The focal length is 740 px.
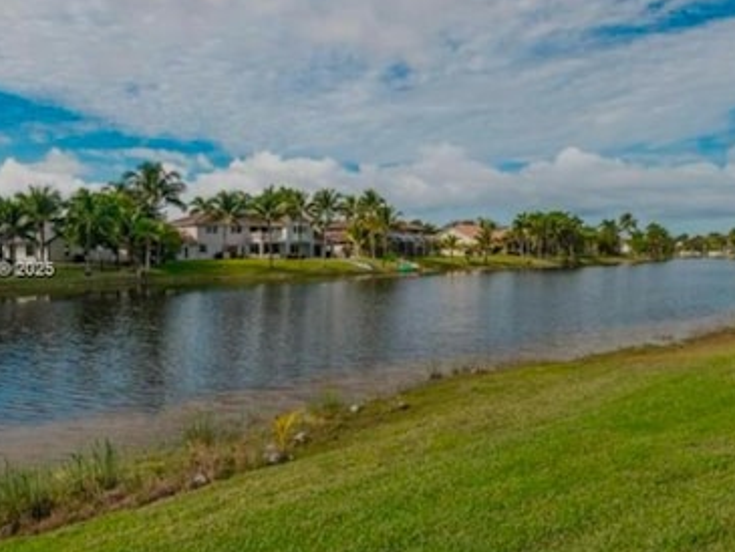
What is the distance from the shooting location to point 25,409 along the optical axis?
20.4 meters

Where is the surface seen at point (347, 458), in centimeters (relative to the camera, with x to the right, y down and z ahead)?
(-25, 246, 1003)

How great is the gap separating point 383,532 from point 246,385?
16.7m

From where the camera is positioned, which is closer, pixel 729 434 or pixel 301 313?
pixel 729 434

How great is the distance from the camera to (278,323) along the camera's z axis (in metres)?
39.3

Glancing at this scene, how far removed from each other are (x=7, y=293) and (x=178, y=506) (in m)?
60.0

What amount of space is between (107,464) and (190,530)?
18.0 ft

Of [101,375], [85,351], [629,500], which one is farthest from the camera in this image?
[85,351]

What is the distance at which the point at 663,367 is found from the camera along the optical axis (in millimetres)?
15911

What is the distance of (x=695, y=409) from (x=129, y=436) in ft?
40.5

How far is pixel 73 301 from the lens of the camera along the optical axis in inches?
2180

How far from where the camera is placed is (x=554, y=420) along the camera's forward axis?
10495mm

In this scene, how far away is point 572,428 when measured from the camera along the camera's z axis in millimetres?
9613

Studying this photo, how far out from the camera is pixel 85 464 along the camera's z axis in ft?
45.0

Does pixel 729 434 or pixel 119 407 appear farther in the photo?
pixel 119 407

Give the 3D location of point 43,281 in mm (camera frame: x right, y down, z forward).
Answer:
(-29342, 445, 70491)

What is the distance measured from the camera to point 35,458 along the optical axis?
15646mm

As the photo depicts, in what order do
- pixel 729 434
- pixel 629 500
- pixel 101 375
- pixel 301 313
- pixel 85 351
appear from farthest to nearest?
1. pixel 301 313
2. pixel 85 351
3. pixel 101 375
4. pixel 729 434
5. pixel 629 500

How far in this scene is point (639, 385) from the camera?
1271cm

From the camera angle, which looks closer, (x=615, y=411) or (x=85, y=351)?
(x=615, y=411)

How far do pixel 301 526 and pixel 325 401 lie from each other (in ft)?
37.4

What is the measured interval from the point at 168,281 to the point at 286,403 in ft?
195

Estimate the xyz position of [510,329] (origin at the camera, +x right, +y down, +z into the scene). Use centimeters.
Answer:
(678, 252, 3427)
